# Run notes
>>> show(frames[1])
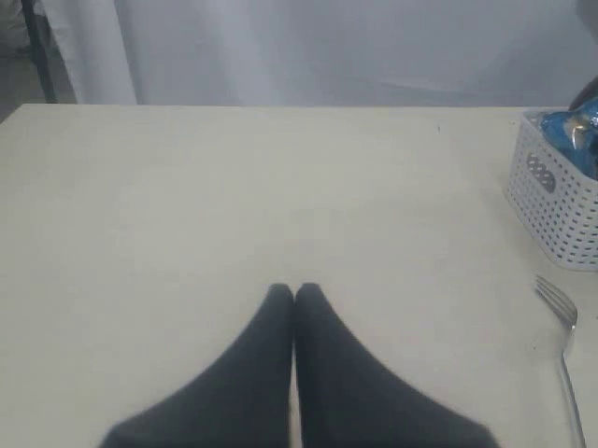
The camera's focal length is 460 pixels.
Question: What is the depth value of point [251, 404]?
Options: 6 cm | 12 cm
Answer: 6 cm

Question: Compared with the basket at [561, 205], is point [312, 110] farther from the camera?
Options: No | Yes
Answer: Yes

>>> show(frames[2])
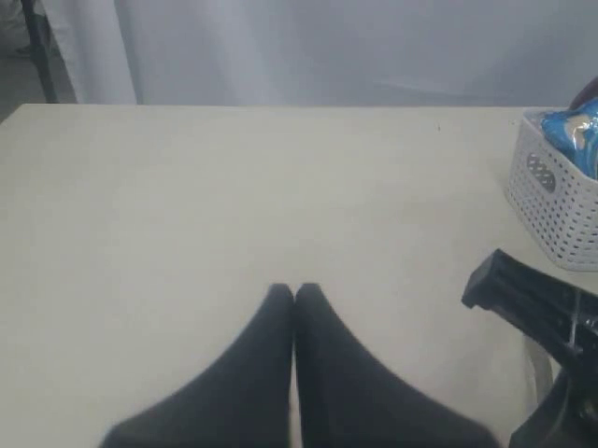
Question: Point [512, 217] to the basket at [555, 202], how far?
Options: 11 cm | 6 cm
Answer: 6 cm

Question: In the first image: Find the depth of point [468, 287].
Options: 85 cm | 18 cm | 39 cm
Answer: 39 cm

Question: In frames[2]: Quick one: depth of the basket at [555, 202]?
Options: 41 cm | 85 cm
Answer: 41 cm

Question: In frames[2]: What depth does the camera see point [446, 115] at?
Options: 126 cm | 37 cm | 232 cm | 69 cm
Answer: 69 cm

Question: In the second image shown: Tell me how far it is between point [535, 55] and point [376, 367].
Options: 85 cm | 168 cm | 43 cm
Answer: 85 cm

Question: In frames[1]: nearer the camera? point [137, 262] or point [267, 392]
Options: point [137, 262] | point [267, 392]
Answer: point [267, 392]

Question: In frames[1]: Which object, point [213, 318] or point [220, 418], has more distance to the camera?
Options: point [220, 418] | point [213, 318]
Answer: point [213, 318]

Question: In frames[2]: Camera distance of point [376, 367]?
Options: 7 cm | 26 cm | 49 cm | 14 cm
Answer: 7 cm

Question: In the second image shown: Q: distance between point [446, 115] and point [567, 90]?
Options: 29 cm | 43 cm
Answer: 29 cm

